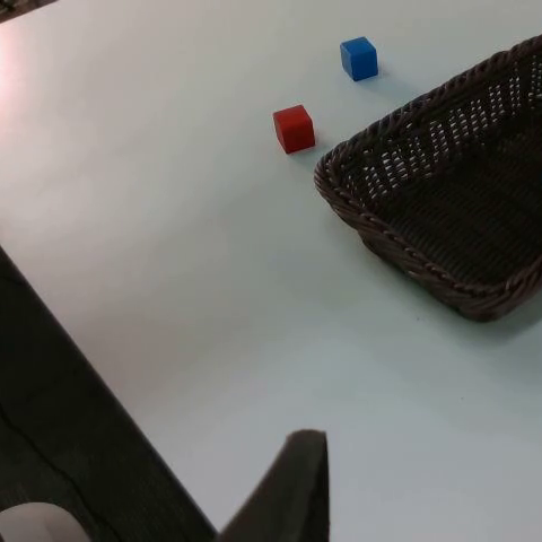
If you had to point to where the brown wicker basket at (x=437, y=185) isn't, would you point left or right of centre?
Left.
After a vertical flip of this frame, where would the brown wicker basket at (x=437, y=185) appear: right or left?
Right.
